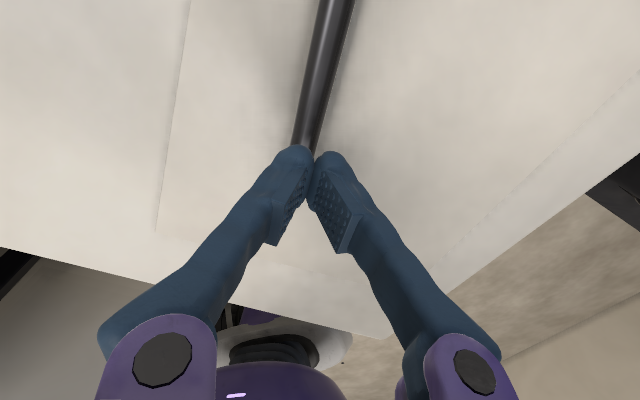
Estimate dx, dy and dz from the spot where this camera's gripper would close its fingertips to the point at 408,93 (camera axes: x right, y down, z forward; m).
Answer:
(0.052, -0.044, 0.015)

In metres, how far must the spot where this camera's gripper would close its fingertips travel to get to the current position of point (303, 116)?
0.029

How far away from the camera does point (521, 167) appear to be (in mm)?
184

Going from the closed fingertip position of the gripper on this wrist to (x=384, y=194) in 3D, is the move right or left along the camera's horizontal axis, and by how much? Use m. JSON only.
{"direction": "right", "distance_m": 0.049}

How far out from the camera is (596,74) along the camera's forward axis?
0.492ft

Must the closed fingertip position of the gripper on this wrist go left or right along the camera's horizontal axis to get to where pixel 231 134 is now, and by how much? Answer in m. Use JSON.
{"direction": "left", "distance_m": 0.045}

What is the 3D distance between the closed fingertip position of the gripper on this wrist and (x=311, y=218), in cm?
7.1

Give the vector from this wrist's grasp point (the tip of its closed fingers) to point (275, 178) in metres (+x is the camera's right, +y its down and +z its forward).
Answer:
(-0.012, 0.005, -0.029)

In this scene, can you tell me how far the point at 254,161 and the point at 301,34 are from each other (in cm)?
7.4

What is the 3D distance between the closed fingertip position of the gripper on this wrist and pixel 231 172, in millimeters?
63

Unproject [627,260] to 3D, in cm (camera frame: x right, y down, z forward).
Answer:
(172.6, 34.0, 157.4)

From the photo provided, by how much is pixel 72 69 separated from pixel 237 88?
0.079 m

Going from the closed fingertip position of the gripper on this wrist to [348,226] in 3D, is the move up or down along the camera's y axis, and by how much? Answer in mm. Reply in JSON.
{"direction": "down", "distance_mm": 23}

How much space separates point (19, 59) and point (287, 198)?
15.1cm

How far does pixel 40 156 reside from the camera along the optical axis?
0.164 meters

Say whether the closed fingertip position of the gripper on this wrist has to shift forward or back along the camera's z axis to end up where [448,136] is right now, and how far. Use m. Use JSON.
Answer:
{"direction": "forward", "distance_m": 0.032}

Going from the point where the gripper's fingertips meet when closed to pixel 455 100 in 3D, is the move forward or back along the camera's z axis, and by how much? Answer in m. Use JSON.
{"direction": "forward", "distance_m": 0.019}

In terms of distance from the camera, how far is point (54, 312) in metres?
1.039

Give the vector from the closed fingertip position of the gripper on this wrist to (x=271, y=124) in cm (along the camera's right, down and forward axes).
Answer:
(-2.2, -2.9, 2.2)

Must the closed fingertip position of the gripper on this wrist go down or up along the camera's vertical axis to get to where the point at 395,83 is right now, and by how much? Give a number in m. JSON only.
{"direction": "up", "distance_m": 0.048}
